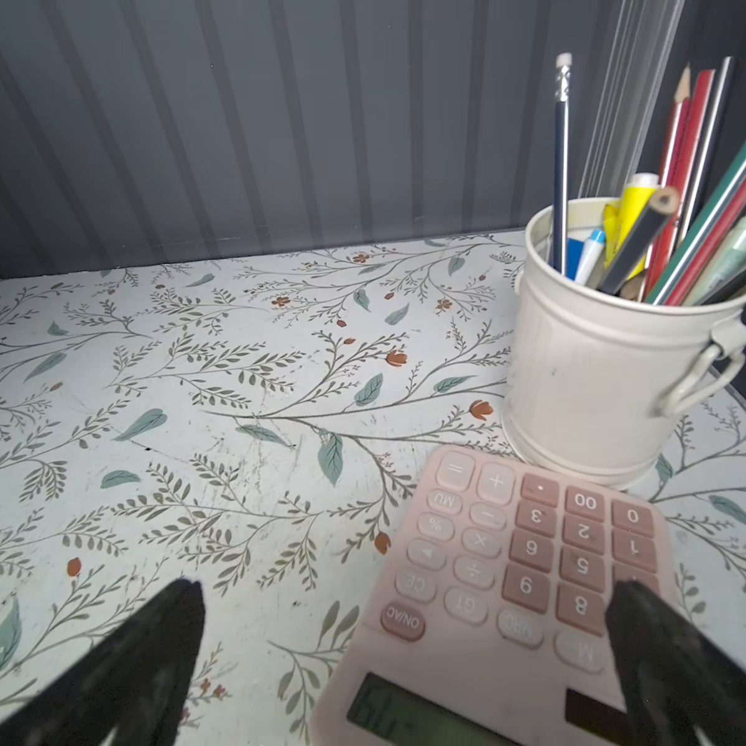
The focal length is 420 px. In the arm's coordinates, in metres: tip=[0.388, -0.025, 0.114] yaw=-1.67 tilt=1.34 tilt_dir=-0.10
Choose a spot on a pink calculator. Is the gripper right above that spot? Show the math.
Pink calculator: at (510, 567)
Spot straight below the gripper: (406, 700)
Error right in the picture ~ 0.045 m
Error up in the picture ~ 0.045 m
Picture right, in the arm's axes = (cos(yaw), sin(yaw)) = (cos(-1.67), sin(-1.67)) = (-0.099, -0.995)
Picture up, in the arm's axes = (-sin(yaw), cos(yaw)) = (0.995, -0.099)
Move = error right * picture right + error up * picture up = 0.045 * (-0.099, -0.995) + 0.045 * (0.995, -0.099) = (0.040, -0.049) m
Target = tip + move = (0.388, -0.025) + (0.040, -0.049) = (0.428, -0.074) m
Distance to move = sqrt(0.040**2 + (-0.049)**2) = 0.063 m
Lined up (within 0.02 m)? 0.063 >= 0.02, so no
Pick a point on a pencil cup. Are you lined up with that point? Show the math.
Pencil cup: at (606, 361)
Spot straight below the gripper: (406, 700)
Error right in the picture ~ 0.083 m
Error up in the picture ~ 0.091 m
Picture right, in the arm's axes = (cos(yaw), sin(yaw)) = (cos(-1.67), sin(-1.67)) = (-0.099, -0.995)
Picture up, in the arm's axes = (-sin(yaw), cos(yaw)) = (0.995, -0.099)
Move = error right * picture right + error up * picture up = 0.083 * (-0.099, -0.995) + 0.091 * (0.995, -0.099) = (0.082, -0.092) m
Target = tip + move = (0.388, -0.025) + (0.082, -0.092) = (0.470, -0.117) m
Distance to move = sqrt(0.082**2 + (-0.092)**2) = 0.123 m
Lined up (within 0.02 m)? 0.123 >= 0.02, so no
